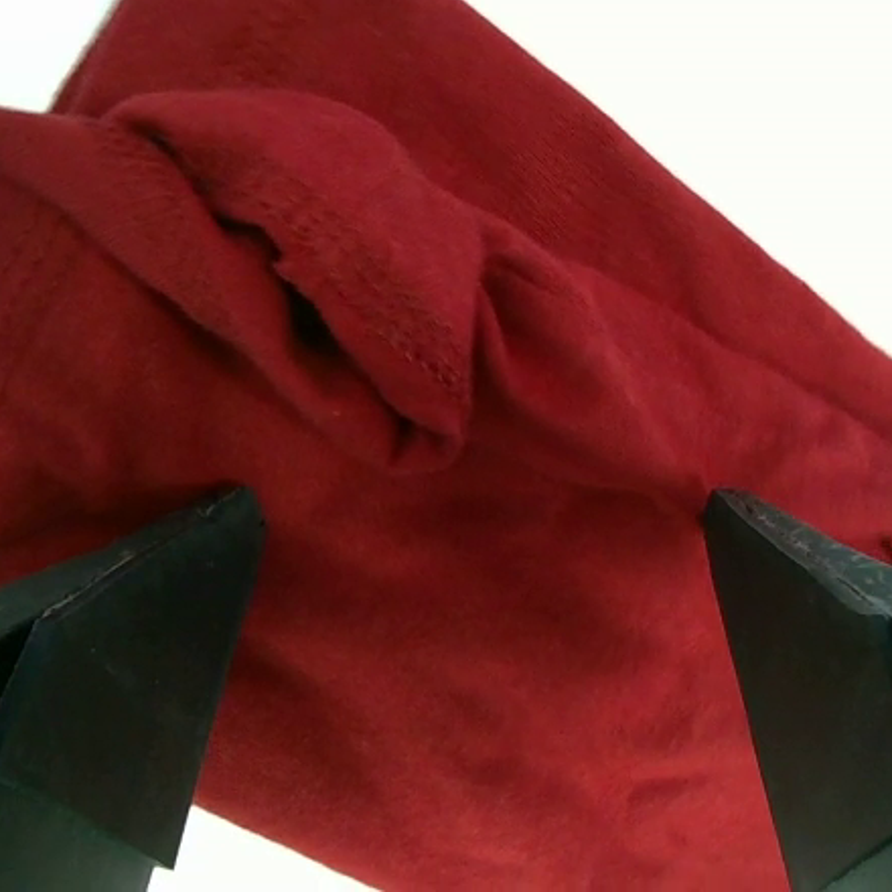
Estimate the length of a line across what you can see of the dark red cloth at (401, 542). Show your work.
Real size ≈ 13.2 cm
Endpoints: (201, 786), (690, 193)
Size in pixels = √((690 − 201)² + (786 − 193)²) = 769 px
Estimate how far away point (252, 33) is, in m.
0.117
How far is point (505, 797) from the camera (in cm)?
14.9
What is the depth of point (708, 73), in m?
0.153
